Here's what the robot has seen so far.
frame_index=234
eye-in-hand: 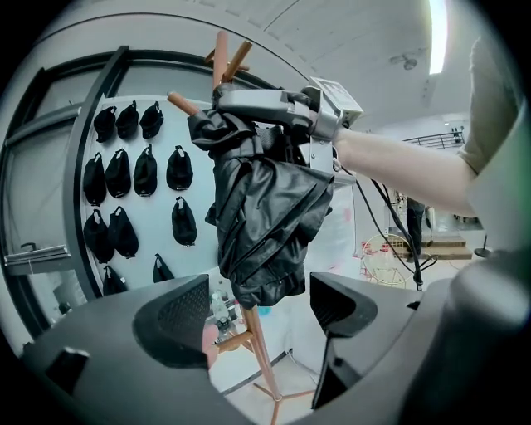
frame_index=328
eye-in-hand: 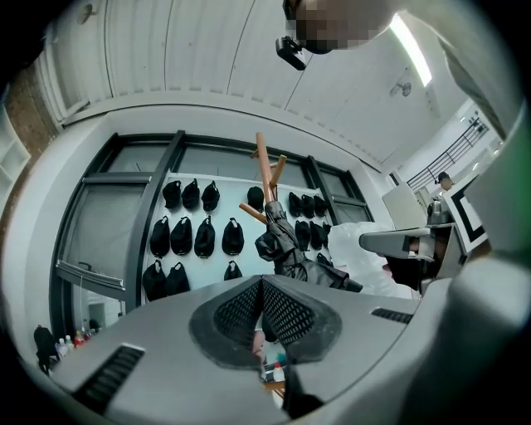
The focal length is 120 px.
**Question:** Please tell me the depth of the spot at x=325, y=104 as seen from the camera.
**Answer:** roughly 1206 mm

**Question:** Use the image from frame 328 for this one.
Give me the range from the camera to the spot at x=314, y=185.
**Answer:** roughly 1508 mm

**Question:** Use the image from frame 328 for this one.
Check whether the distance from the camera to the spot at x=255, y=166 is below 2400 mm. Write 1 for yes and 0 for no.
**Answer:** 1

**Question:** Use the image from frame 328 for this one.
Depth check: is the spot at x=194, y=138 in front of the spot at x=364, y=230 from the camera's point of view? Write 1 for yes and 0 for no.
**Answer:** 0

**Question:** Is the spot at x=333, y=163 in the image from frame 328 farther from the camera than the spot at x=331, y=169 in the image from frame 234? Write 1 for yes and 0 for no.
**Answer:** 1

